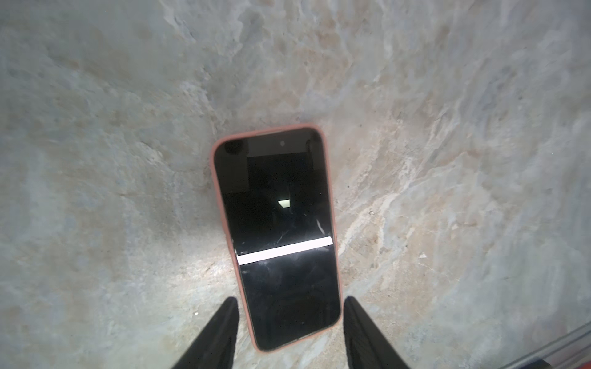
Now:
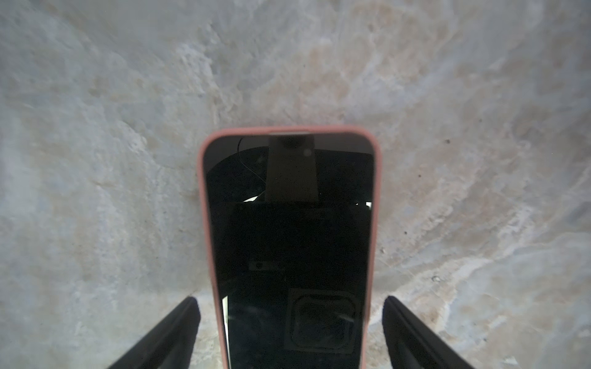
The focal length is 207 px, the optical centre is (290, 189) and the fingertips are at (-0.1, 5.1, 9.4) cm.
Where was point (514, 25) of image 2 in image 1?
[380, 57]
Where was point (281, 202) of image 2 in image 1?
[270, 179]
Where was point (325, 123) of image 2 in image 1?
[288, 124]
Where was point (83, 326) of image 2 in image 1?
[115, 324]
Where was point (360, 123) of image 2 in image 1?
[309, 121]
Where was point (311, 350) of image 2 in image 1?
[304, 281]
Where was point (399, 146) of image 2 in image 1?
[334, 132]
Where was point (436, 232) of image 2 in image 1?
[365, 182]
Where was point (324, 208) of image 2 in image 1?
[297, 180]
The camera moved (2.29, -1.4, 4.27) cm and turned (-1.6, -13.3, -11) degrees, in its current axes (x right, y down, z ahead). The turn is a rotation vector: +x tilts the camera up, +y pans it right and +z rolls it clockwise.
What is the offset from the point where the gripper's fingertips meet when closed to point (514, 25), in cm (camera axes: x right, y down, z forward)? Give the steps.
In image 1: (380, 57)
Lens distortion: small, but non-square pixels can throw off triangulation
Depth: about 8.2 cm
Right of the camera: about 8.9 cm
Down from the camera: about -6.1 cm
From the fingertips = (right, down, depth) - fingertips = (8.9, -6.1, 8.2) - (-0.1, 5.1, 9.4) = (9.0, -11.2, -1.2) cm
If I closed now, would that point be between the fingertips? no
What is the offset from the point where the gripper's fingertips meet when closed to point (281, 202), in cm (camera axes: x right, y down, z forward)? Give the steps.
In image 1: (270, 179)
Lens distortion: small
With the camera's turn undone = (270, 179) rotated by (1.6, 13.3, 11) degrees = (321, 174)
Parallax in x = 321 - 281 = 40 px
Pixels from centre = 321 - 290 = 31 px
Depth = (focal length * move right - pixels from centre * move ahead) / parallax = (207 * 2.29 - 31 * 4.27) / 40 = (474.03 - 132.37) / 40 = 341.66 / 40 = 8.5 cm
Right of the camera = (x - centre x) * depth / focal length = (281 - 290) * 8.5 / 207 = -0.4 cm
Down from the camera = (y - centre y) * depth / focal length = (202 - 189) * 8.5 / 207 = 0.5 cm
From the fingertips = (right, down, depth) - fingertips = (-0.4, 0.5, 8.5) - (-0.1, 5.1, 9.4) = (-0.3, -4.6, -0.9) cm
If I closed now, would that point be between the fingertips? no
